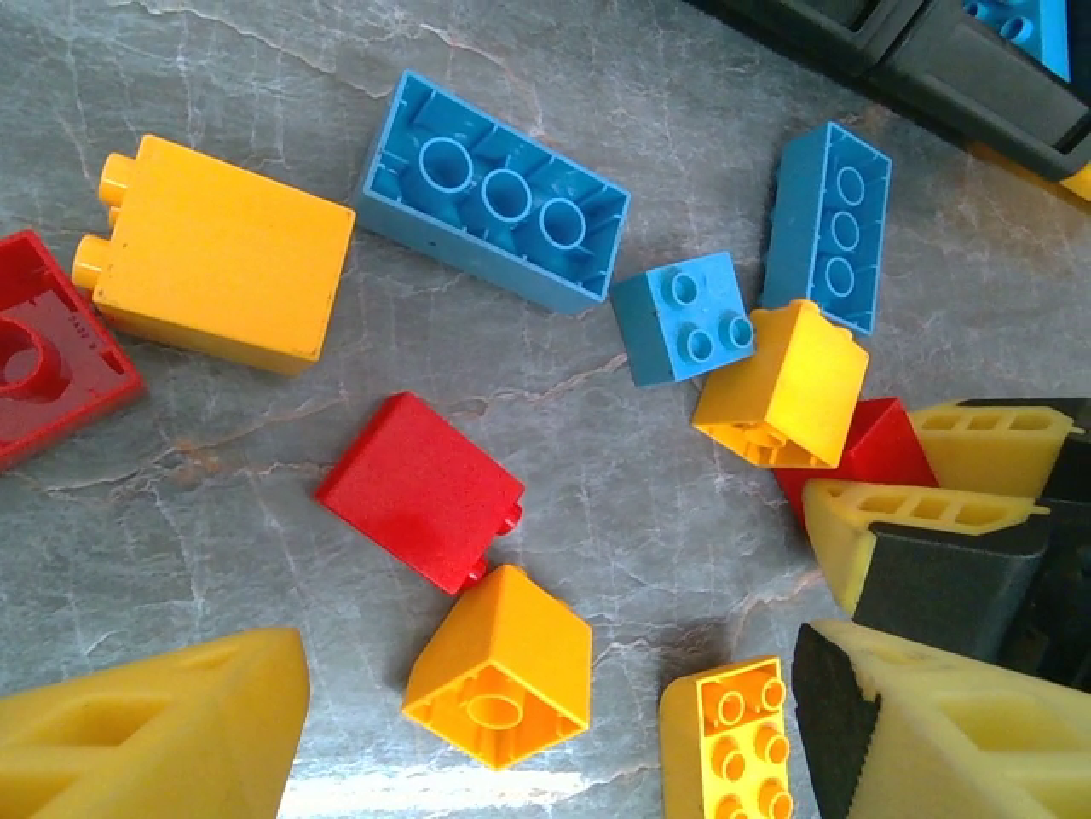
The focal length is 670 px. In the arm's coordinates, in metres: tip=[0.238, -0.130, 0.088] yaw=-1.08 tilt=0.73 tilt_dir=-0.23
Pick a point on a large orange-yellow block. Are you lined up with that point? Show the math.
Large orange-yellow block: pixel (222, 260)
Going straight down, the gripper lands at: (384, 577)
Error right in the image ~ -0.039 m
Error up in the image ~ 0.065 m
Image right, in the arm's axes = (cos(yaw), sin(yaw)) = (cos(-1.08), sin(-1.08)) = (0.471, -0.882)
Image up, in the arm's axes = (-sin(yaw), cos(yaw)) = (0.882, 0.471)
Move = error right * image right + error up * image up = -0.039 * (0.471, -0.882) + 0.065 * (0.882, 0.471) = (0.039, 0.065) m
New position = tip + move = (0.238, -0.130) + (0.039, 0.065) = (0.277, -0.065) m
Distance to move = sqrt(0.039**2 + 0.065**2) = 0.076 m
Lined up (within 0.02 m)? 0.076 >= 0.02, so no
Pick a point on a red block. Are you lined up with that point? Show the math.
Red block: pixel (411, 485)
Going straight down, the gripper lands at: (384, 577)
Error right in the image ~ 0.002 m
Error up in the image ~ 0.023 m
Image right, in the arm's axes = (cos(yaw), sin(yaw)) = (cos(-1.08), sin(-1.08)) = (0.471, -0.882)
Image up, in the arm's axes = (-sin(yaw), cos(yaw)) = (0.882, 0.471)
Move = error right * image right + error up * image up = 0.002 * (0.471, -0.882) + 0.023 * (0.882, 0.471) = (0.021, 0.009) m
New position = tip + move = (0.238, -0.130) + (0.021, 0.009) = (0.259, -0.121) m
Distance to move = sqrt(0.021**2 + 0.009**2) = 0.023 m
Lined up (within 0.02 m)? 0.023 >= 0.02, so no
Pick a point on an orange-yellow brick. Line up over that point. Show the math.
Orange-yellow brick: pixel (778, 408)
Going straight down, the gripper lands at: (384, 577)
Error right in the image ~ 0.101 m
Error up in the image ~ 0.041 m
Image right, in the arm's axes = (cos(yaw), sin(yaw)) = (cos(-1.08), sin(-1.08)) = (0.471, -0.882)
Image up, in the arm's axes = (-sin(yaw), cos(yaw)) = (0.882, 0.471)
Move = error right * image right + error up * image up = 0.101 * (0.471, -0.882) + 0.041 * (0.882, 0.471) = (0.084, -0.070) m
New position = tip + move = (0.238, -0.130) + (0.084, -0.070) = (0.322, -0.200) m
Distance to move = sqrt(0.084**2 + (-0.070)**2) = 0.109 m
Lined up to begin with (within 0.02 m)? 0.109 >= 0.02, so no
